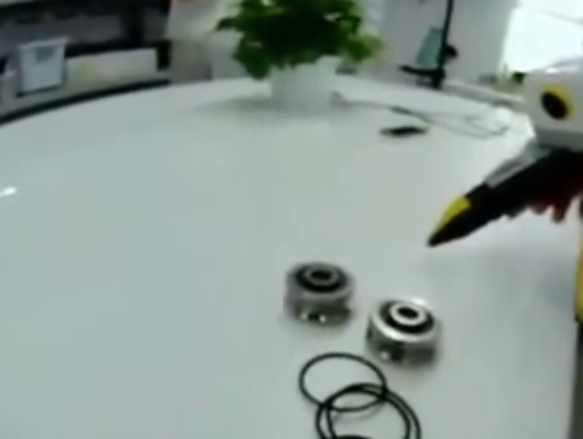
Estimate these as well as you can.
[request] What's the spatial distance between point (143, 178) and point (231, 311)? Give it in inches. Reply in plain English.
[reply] Between point (143, 178) and point (231, 311), the distance is 10.6 inches.
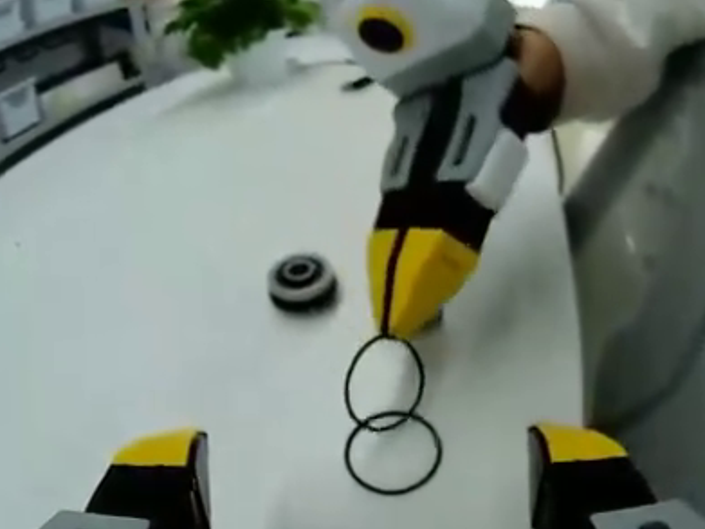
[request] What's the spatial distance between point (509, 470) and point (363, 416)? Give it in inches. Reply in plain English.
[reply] Between point (509, 470) and point (363, 416), the distance is 3.0 inches.
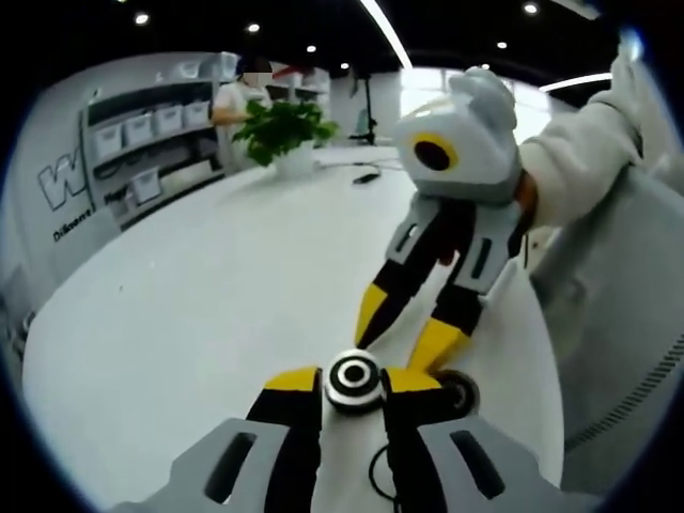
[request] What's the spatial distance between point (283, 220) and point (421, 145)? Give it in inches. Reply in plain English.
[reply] Between point (283, 220) and point (421, 145), the distance is 13.0 inches.
